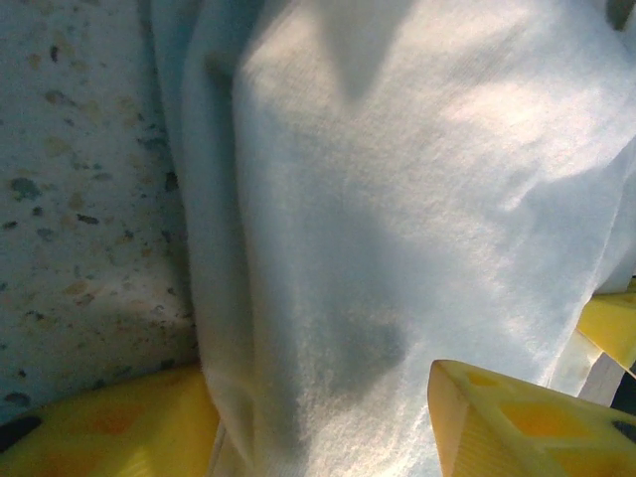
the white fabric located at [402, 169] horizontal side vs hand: right
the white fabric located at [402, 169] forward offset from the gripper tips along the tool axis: 3 centimeters
